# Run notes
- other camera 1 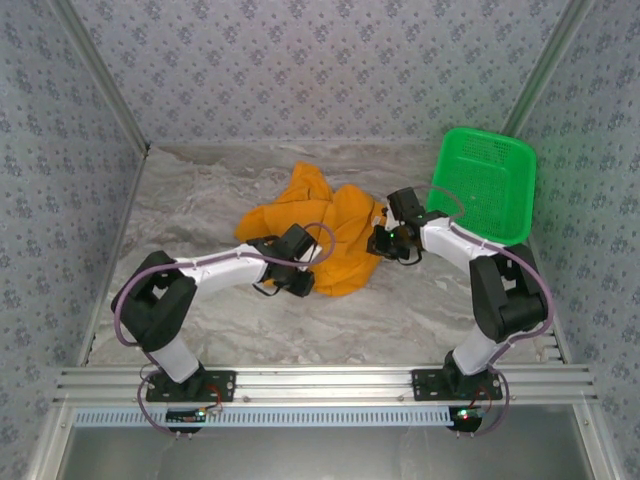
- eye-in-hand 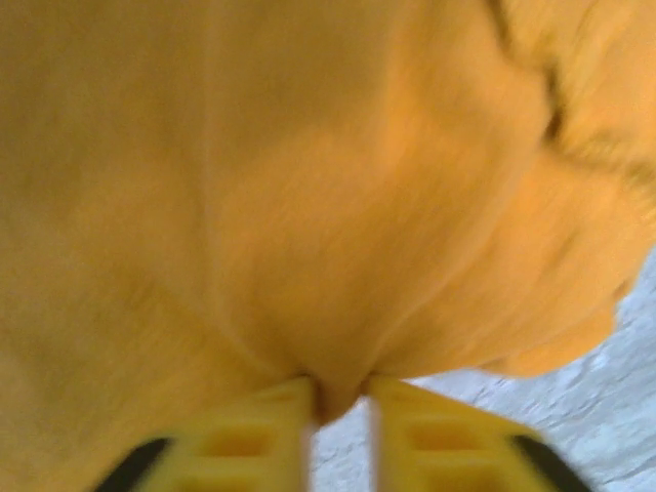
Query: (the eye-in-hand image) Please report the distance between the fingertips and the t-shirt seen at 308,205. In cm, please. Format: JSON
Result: {"answer_cm": 4.5}
